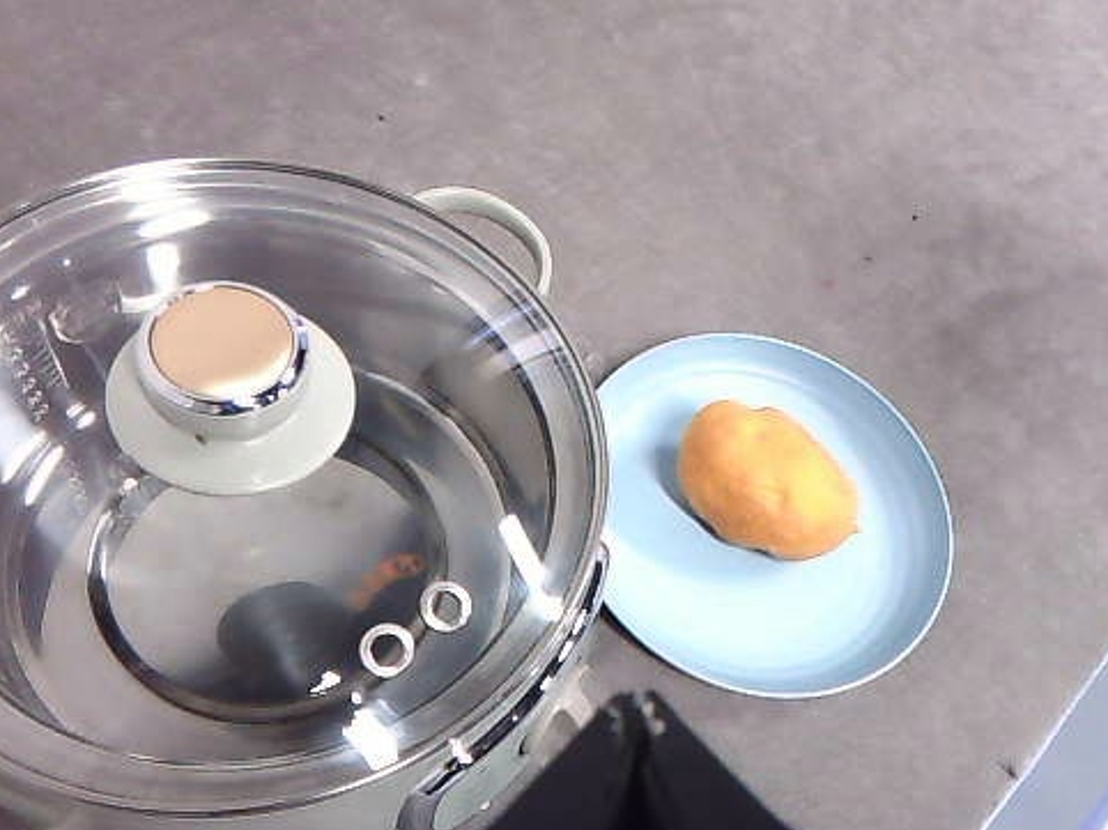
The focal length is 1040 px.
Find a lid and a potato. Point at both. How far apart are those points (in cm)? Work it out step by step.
Lid: at (231, 458), depth: about 31.1 cm
Potato: at (766, 477), depth: about 49.2 cm
Difference across the image: about 18.2 cm
Depth difference = 49.2 - 31.1 = 18.1 cm
Total distance = sqrt(difference across the image^2 + depth difference^2) = sqrt(18.2^2 + 18.1^2) = 25.7 cm
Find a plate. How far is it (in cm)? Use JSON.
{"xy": [863, 598], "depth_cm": 52.3}
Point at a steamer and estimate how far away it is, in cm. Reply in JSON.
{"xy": [493, 769], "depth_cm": 36.8}
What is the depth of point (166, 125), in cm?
57.0
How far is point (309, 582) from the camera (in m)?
0.423
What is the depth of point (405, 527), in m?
0.431
